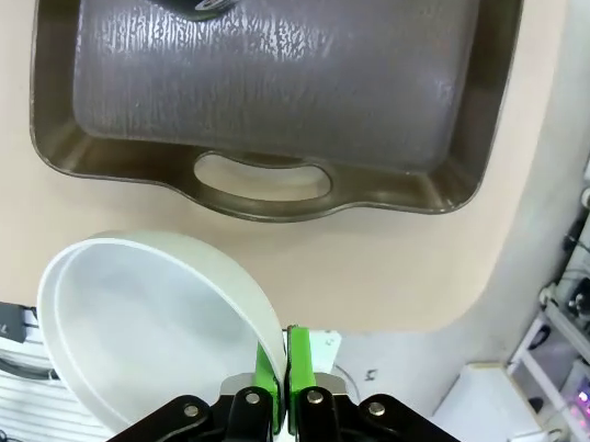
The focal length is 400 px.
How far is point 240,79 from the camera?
0.224 meters

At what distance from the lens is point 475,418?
1.604 m

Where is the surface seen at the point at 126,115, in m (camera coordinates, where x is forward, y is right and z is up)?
(0.222, -0.101, 0.065)

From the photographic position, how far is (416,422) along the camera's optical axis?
0.088 metres

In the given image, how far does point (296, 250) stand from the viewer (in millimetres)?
284

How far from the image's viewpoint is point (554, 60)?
0.809 feet

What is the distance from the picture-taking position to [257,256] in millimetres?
281

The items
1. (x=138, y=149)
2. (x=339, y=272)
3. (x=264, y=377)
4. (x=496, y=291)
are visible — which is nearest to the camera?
(x=264, y=377)

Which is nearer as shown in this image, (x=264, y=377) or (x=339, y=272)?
(x=264, y=377)

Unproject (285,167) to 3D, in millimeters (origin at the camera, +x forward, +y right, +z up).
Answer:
(248, -6, 34)

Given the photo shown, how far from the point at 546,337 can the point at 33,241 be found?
87.71 inches

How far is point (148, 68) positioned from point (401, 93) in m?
0.157

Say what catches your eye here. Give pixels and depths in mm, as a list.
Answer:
- white bowl [147,326]: 160 mm

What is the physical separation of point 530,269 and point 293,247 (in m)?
1.640

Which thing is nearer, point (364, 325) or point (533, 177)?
point (364, 325)

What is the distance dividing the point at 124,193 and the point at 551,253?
5.881ft

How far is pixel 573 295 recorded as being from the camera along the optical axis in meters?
1.470

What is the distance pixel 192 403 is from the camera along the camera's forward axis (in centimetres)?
9.3
